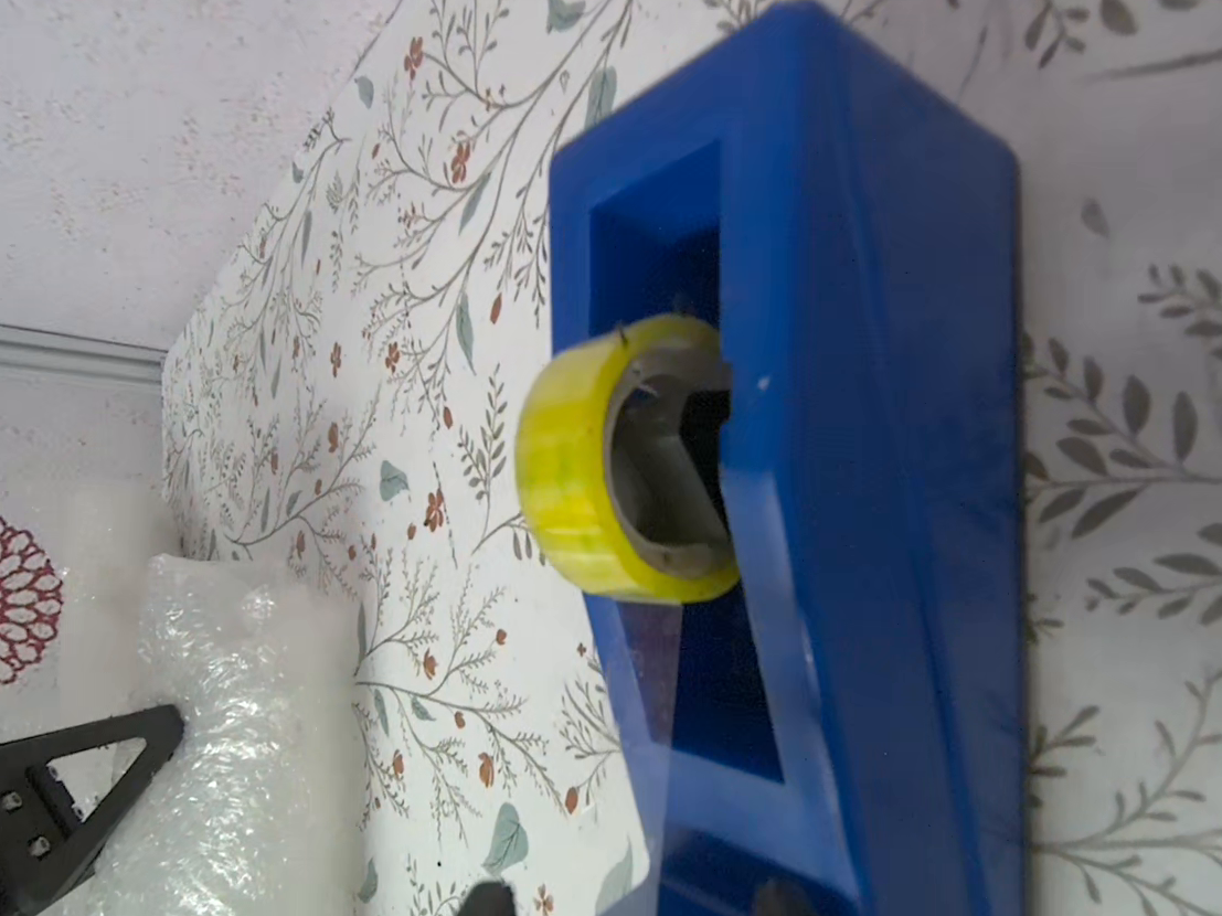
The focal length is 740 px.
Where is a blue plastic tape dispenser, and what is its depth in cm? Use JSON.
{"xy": [878, 435], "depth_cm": 10.4}
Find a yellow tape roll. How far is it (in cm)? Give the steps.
Position in the image: (569, 457)
Edge pixels: (516, 467), (694, 459)
Apparent size = sqrt((694 - 516)**2 + (467 - 459)**2) = 178 px
True size ~ 2.7 cm
Depth = focal length * true size / apparent size = 740 * 2.7 / 178 = 11.2 cm
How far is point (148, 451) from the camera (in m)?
0.841
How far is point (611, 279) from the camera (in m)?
0.128
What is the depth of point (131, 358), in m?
0.819
